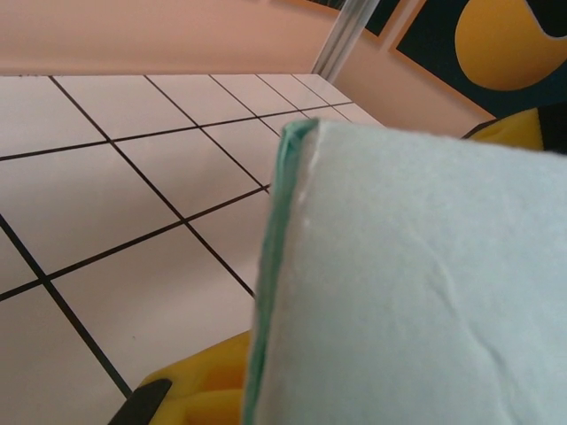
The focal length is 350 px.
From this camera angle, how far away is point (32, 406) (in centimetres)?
15.3

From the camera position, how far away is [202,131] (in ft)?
1.20

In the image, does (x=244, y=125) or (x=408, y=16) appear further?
(x=408, y=16)

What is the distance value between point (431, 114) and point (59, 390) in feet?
2.24

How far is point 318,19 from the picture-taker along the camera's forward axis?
0.62 m

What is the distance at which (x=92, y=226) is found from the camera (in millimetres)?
230

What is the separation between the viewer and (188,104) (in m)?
0.39

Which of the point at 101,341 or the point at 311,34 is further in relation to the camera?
the point at 311,34

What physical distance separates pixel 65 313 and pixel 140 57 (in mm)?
329

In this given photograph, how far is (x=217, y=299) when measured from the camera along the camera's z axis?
233 millimetres

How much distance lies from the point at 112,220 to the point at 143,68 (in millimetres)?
254

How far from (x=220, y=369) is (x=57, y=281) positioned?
168 millimetres

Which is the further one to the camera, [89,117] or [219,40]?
[219,40]

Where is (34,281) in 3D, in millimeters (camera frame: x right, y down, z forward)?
(-135, 36, 190)

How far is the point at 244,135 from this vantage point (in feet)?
1.31

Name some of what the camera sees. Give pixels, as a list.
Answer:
- card (416,283)

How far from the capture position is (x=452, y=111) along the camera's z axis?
2.080 feet

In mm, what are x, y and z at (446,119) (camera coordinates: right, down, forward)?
(305, -175, 643)
